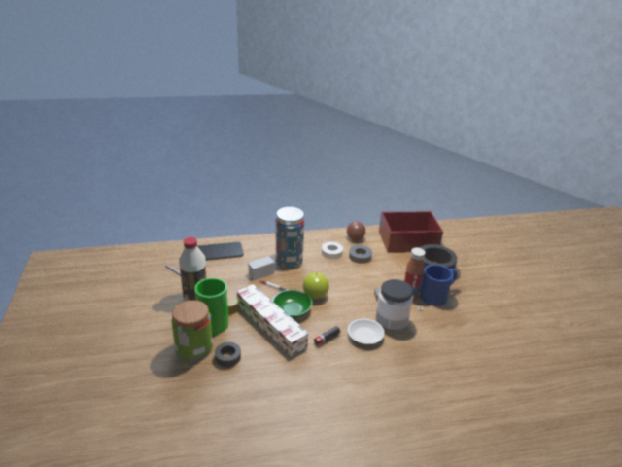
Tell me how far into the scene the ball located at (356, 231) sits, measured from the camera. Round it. 1.4 m
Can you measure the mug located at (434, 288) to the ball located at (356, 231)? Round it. 0.3 m
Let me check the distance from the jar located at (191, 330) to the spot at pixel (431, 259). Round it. 0.7 m
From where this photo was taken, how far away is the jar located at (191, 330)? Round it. 1.0 m
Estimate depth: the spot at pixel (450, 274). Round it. 1.2 m
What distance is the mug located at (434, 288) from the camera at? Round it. 1.2 m
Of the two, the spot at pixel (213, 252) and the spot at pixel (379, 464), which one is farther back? the spot at pixel (213, 252)
